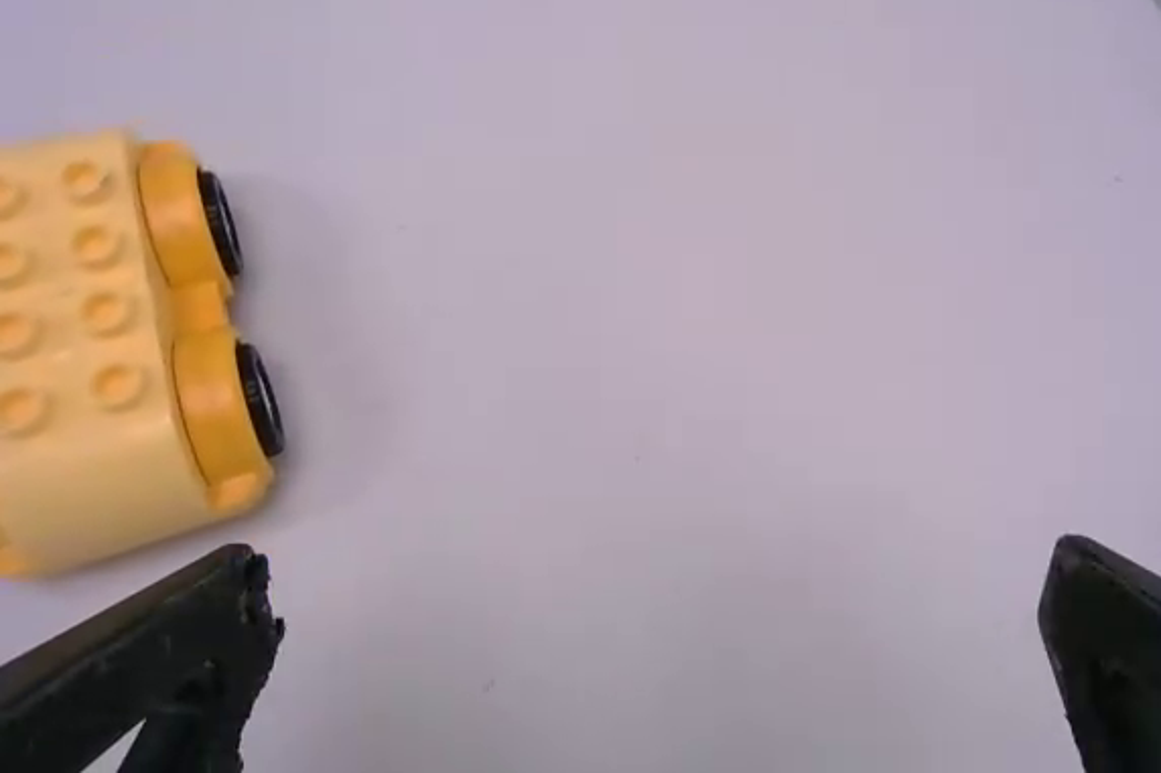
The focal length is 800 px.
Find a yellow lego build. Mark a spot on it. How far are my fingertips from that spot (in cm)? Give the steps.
Where the fingertips would meet: at (657, 587), depth ≈ 9.5 cm
Yellow lego build: at (143, 437), depth ≈ 15.0 cm
Ahead = object depth - fingertip depth = 15.0 - 9.5 = 5.5 cm
Right of the fingertips ≈ -9.7 cm
Down from the fingertips ≈ -0.8 cm
Total distance = √(ahead² + right² + down²) = √(5.5² + (-9.7)² + (-0.8)²) = 11.2 cm
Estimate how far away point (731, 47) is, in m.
0.280
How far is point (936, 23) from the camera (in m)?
0.311
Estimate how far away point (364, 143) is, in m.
0.230
